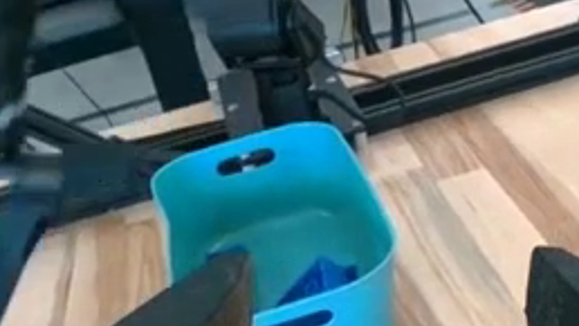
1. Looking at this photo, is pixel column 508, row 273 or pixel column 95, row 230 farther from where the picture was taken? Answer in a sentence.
Given pixel column 508, row 273 and pixel column 95, row 230, the farther one from the lens is pixel column 95, row 230.
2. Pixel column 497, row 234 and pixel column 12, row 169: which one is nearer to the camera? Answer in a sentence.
In this photo, of pixel column 497, row 234 and pixel column 12, row 169, the one closer to the camera is pixel column 12, row 169.
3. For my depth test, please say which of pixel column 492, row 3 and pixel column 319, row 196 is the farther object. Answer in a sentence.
Of pixel column 492, row 3 and pixel column 319, row 196, the camera is farther from pixel column 492, row 3.
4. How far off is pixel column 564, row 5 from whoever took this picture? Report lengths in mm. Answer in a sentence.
The depth of pixel column 564, row 5 is 820 mm.
